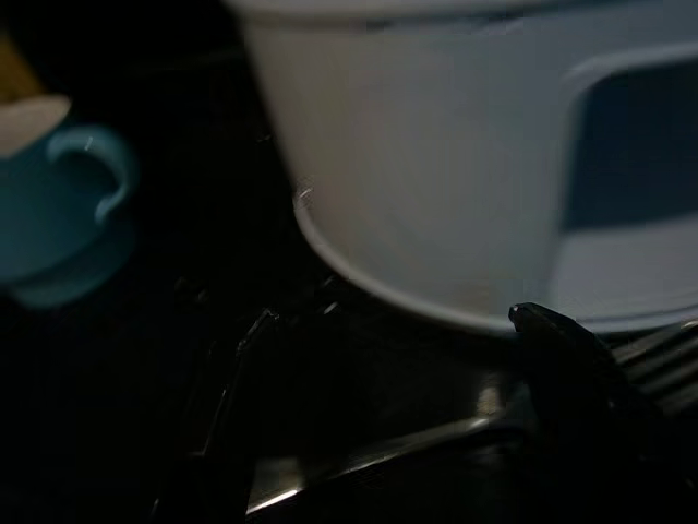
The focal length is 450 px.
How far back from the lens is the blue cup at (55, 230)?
19.8 centimetres
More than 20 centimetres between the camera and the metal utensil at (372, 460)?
no
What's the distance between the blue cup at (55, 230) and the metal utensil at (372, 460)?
17.1 centimetres
